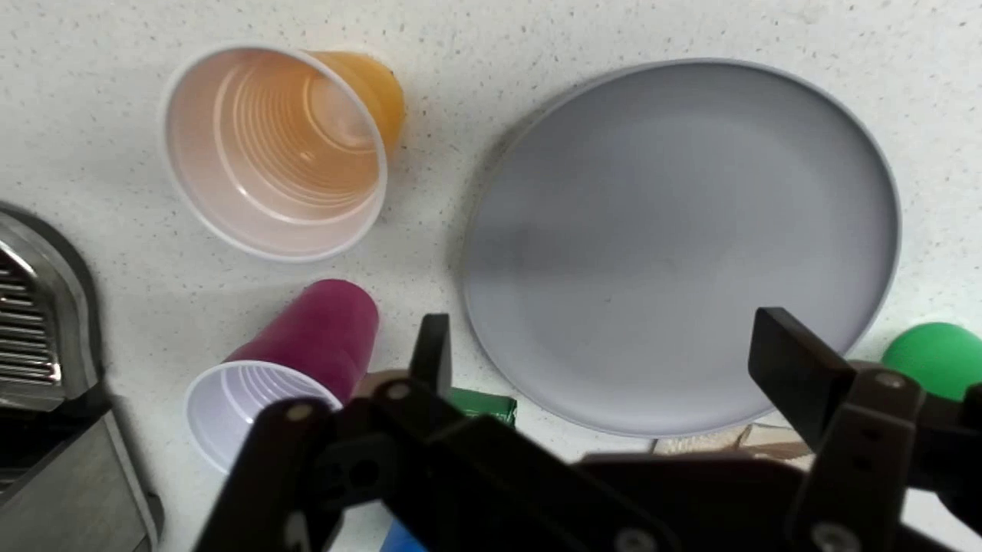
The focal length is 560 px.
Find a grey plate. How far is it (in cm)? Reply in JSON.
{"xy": [675, 231], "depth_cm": 35.1}
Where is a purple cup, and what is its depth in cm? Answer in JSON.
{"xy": [322, 330], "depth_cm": 31.6}
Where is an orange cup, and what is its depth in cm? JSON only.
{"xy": [284, 154], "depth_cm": 28.3}
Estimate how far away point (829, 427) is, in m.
0.093
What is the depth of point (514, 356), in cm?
39.5
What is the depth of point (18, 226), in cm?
35.2
